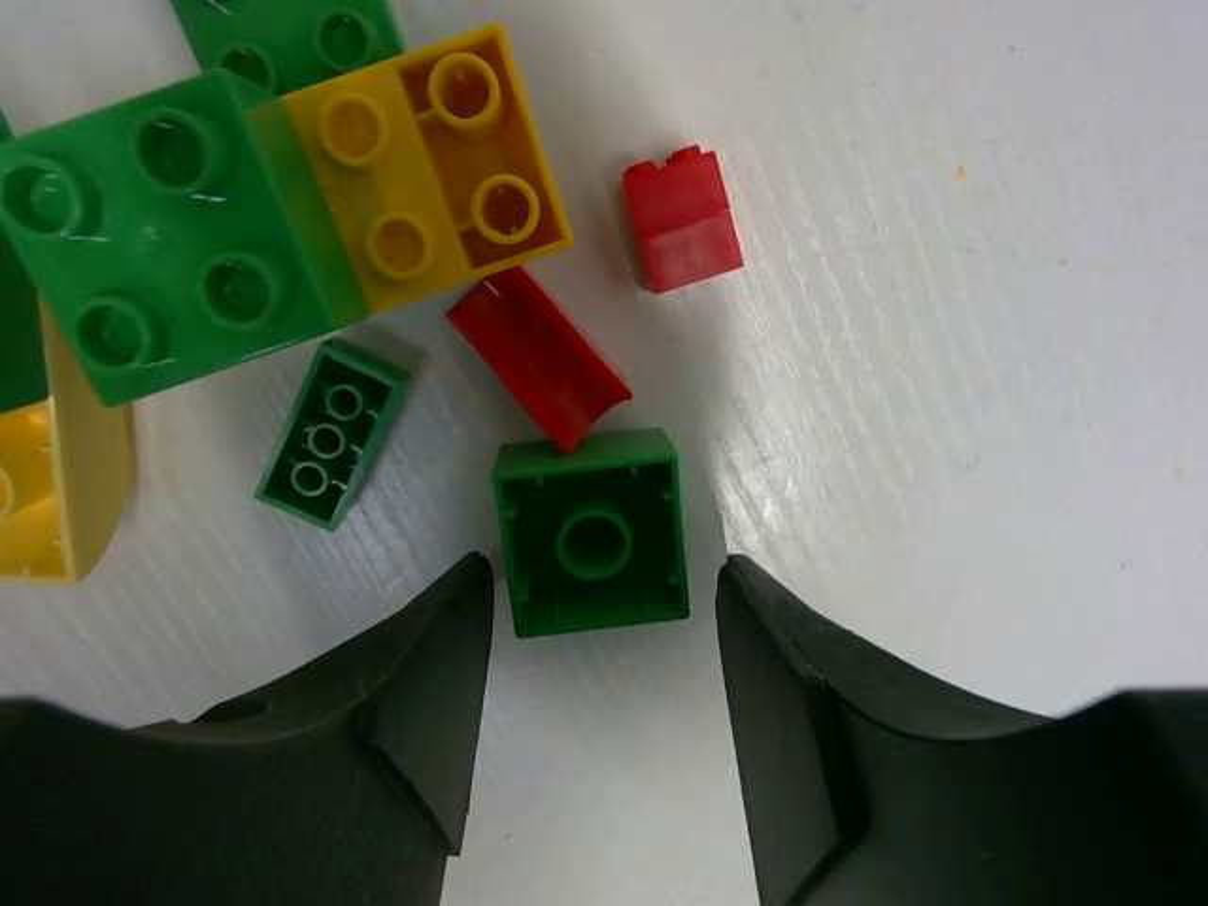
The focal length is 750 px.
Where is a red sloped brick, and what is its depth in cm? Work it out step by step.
Pixel: (538, 355)
Endpoints: (505, 385), (573, 325)
Span in the image = √((573 - 505)² + (385 - 325)²) = 91 px
Actual span ≈ 1.6 cm
Depth = focal length · actual span / span in the image = 750 · 1.6 / 91 = 13.2 cm
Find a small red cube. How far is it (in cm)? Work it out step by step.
Pixel: (682, 219)
Endpoints: (664, 160), (694, 281)
Span in the image = √((694 - 664)² + (281 - 160)²) = 125 px
Actual span ≈ 2.0 cm
Depth = focal length · actual span / span in the image = 750 · 2.0 / 125 = 12.0 cm
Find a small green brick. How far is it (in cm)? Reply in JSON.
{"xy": [335, 431], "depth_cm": 13.7}
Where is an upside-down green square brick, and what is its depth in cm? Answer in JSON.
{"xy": [593, 535], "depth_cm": 13.9}
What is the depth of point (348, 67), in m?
0.113
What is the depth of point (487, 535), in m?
0.149
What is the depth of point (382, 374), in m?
0.130
